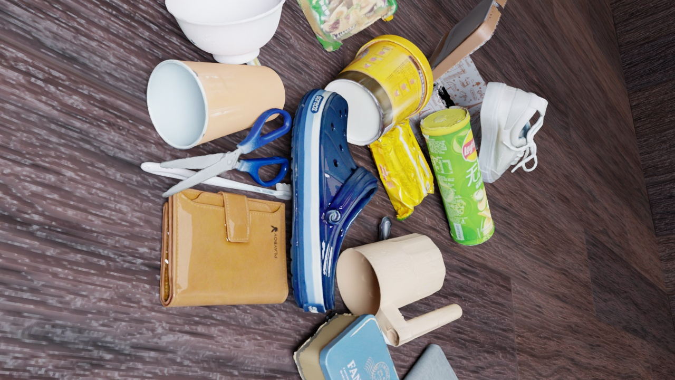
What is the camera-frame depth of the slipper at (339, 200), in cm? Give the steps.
Opposite edges: (334, 92), (331, 309)
Actual size across the line of sight ~ 23.5 cm
Size in pixels = sqrt((334 - 331)**2 + (309 - 92)**2) = 217 px
Focal length ~ 480 px
Depth = focal length * actual size / size in pixels = 480 * 23.5 / 217 = 52.0 cm
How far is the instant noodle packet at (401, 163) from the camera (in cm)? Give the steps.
Opposite edges: (386, 132), (418, 205)
Actual size across the line of sight ~ 11.6 cm
Size in pixels = sqrt((418 - 386)**2 + (205 - 132)**2) = 80 px
Depth = focal length * actual size / size in pixels = 480 * 11.6 / 80 = 69.6 cm
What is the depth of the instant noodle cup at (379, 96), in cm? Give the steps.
Opposite edges: (347, 127), (432, 71)
Actual size across the line of sight ~ 13.3 cm
Size in pixels = sqrt((432 - 347)**2 + (127 - 71)**2) = 102 px
Depth = focal length * actual size / size in pixels = 480 * 13.3 / 102 = 62.6 cm
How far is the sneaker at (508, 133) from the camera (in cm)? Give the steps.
Opposite edges: (505, 84), (488, 183)
Actual size across the line of sight ~ 15.7 cm
Size in pixels = sqrt((505 - 488)**2 + (183 - 84)**2) = 100 px
Depth = focal length * actual size / size in pixels = 480 * 15.7 / 100 = 75.4 cm
